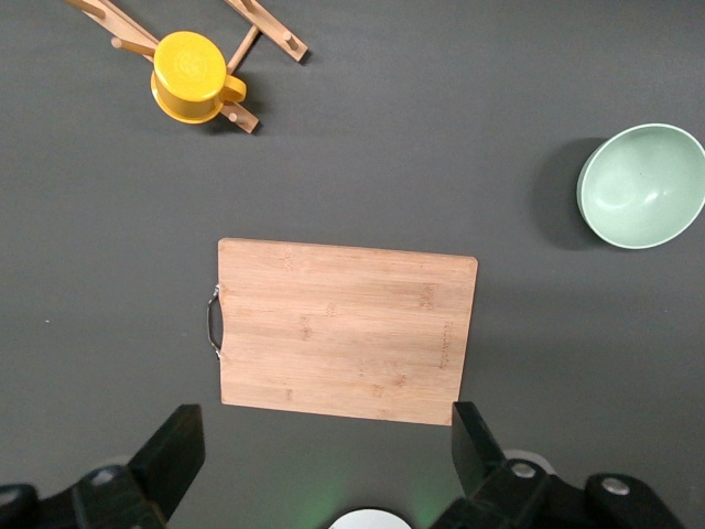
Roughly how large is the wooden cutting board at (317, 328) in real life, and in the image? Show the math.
Physical size ≈ 32.1 cm
Edge pixels: (224, 321), (465, 341)
Size in the image = √((465 − 224)² + (341 − 321)²) = 242 px
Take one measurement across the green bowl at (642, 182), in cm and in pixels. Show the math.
Physical size ≈ 13.4 cm
Edge pixels: (641, 126), (641, 248)
Size in the image = 248 − 126 = 122 px
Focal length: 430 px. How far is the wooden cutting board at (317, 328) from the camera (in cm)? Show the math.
Depth = focal length × physical size ÷ size in the image = 430 × 32.1 ÷ 242 = 57.0 cm
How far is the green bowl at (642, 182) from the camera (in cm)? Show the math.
Depth = focal length × physical size ÷ size in the image = 430 × 13.4 ÷ 122 = 47.2 cm
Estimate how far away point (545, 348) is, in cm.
56.6
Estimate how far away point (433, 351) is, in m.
0.56
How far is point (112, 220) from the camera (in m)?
0.56
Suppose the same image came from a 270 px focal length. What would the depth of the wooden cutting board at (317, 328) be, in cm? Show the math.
Depth = focal length × physical size ÷ size in the image = 270 × 32.1 ÷ 242 = 35.8 cm
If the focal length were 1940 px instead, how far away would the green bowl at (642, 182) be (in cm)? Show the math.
Depth = focal length × physical size ÷ size in the image = 1940 × 13.4 ÷ 122 = 213.1 cm
